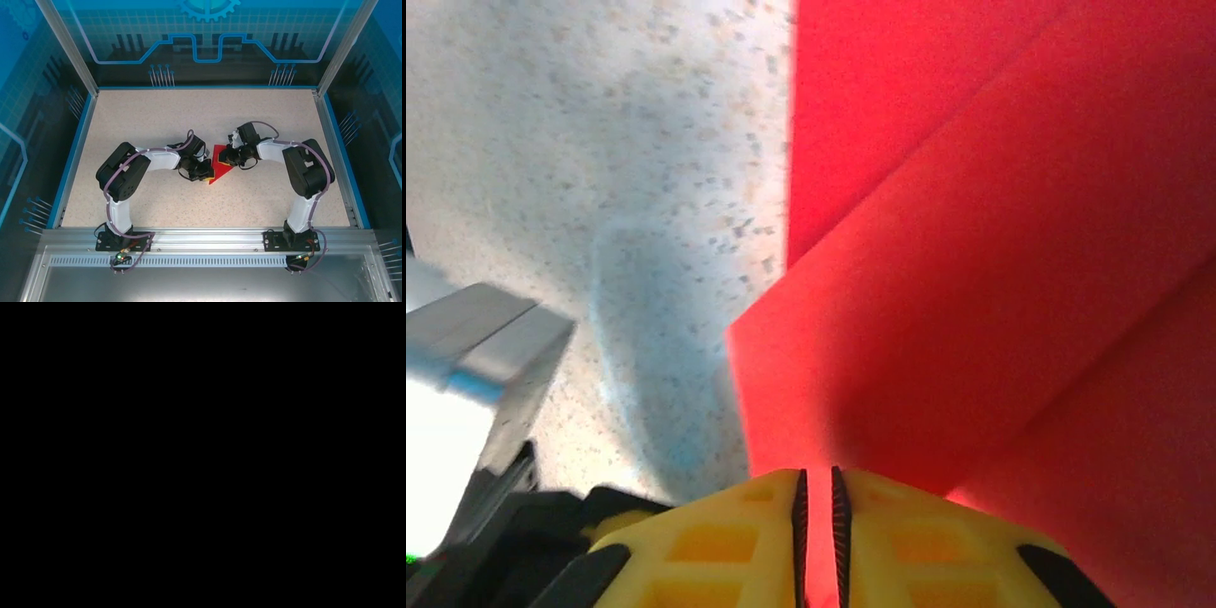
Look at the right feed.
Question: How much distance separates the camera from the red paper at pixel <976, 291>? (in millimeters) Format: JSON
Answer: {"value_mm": 79}

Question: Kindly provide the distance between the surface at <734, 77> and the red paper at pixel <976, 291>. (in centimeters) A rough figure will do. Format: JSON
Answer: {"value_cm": 7}

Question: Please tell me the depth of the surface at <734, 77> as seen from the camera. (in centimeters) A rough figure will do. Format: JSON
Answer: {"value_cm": 11}

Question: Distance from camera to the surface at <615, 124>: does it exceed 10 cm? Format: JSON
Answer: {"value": true}

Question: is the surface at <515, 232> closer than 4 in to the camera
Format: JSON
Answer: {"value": false}

